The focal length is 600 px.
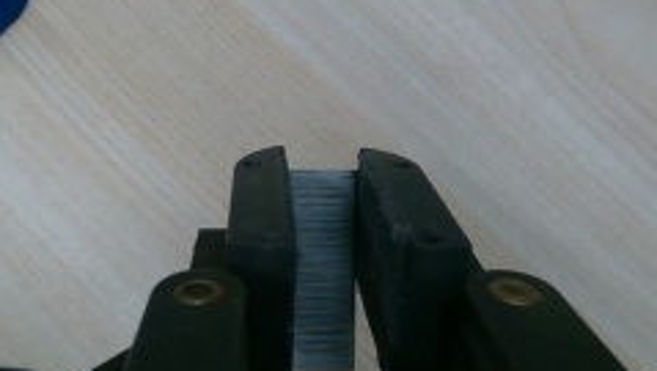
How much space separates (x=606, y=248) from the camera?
0.155 meters

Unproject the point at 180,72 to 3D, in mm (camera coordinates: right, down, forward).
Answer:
(-39, -30, 154)

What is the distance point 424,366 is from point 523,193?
0.087m

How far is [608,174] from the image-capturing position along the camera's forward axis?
15.7 cm

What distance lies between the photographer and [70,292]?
0.149 m

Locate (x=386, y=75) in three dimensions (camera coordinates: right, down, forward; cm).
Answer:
(1.5, -2.9, 15.6)

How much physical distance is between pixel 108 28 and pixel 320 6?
0.057 m

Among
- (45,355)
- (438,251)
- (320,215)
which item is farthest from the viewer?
(45,355)

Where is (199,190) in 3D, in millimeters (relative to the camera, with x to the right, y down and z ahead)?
(-34, 1, 152)

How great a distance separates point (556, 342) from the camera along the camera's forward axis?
66 millimetres

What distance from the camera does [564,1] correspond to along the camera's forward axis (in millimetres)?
160

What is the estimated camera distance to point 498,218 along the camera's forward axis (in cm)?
15.5

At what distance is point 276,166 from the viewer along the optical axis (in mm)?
95

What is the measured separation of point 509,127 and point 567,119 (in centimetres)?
1.5

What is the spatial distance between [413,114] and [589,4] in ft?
0.178

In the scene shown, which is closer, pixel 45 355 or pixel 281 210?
pixel 281 210

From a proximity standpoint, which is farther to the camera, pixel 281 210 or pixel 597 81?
pixel 597 81

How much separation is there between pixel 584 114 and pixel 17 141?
0.483 feet

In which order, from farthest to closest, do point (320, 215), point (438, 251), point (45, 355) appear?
1. point (45, 355)
2. point (320, 215)
3. point (438, 251)

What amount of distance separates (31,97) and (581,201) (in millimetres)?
145

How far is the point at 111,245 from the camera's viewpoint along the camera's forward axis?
15.0 cm

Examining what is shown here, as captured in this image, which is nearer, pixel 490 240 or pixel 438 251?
pixel 438 251

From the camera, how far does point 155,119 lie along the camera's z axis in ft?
0.502
